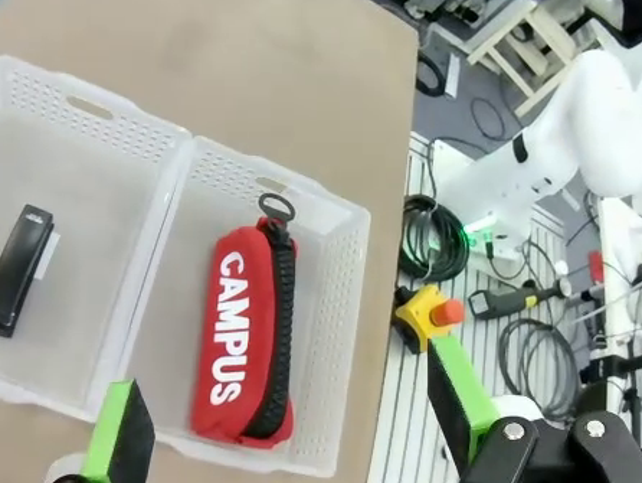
The range offset of the spot at pixel (166,218) beyond the spot at pixel (130,430) is 345 mm.
The distance between the lens and the spot at pixel (570,48) is 2400 mm.
The distance from the camera to the spot at pixel (359,94) is 749 mm.
Looking through the camera, the spot at pixel (324,361) is about 530 mm away.
From where the picture was taken, the spot at pixel (540,45) is about 2659 mm away.
The z-distance from the camera to the spot at pixel (595,78) is 668 mm.
